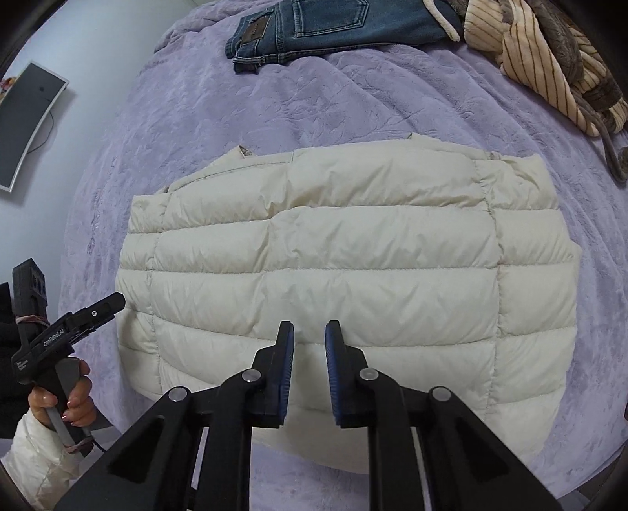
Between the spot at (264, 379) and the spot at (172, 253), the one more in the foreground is the spot at (264, 379).
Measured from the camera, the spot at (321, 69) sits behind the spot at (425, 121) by 5 cm.
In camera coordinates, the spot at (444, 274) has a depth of 12 cm.
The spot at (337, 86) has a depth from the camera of 24 cm.
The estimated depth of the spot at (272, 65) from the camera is 28 cm.
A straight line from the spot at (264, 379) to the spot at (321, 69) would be 36 cm long.
